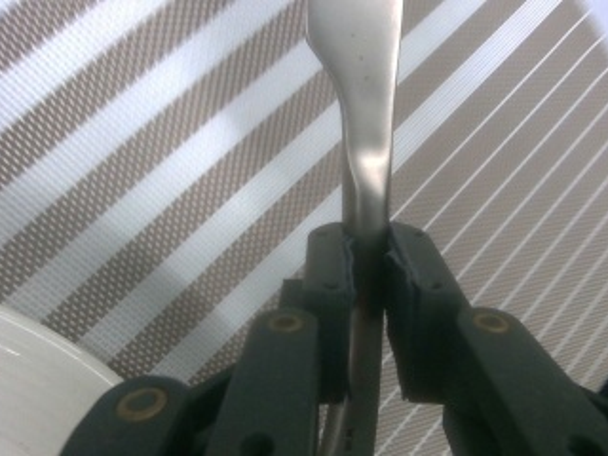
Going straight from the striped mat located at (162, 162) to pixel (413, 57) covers 10 centimeters.
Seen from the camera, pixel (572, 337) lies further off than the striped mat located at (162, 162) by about 6 centimeters.
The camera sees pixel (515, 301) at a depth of 18 centimeters.
